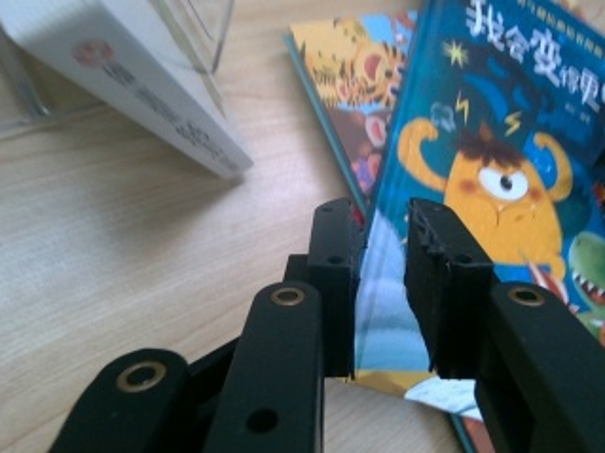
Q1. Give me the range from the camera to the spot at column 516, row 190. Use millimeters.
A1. 220

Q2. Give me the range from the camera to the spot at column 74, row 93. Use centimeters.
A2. 19.3

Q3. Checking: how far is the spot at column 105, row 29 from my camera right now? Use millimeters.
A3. 79

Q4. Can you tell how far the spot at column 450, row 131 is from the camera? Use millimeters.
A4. 216

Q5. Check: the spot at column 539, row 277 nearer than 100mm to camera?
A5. nope

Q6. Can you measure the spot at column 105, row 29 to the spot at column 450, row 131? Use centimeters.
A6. 18.0

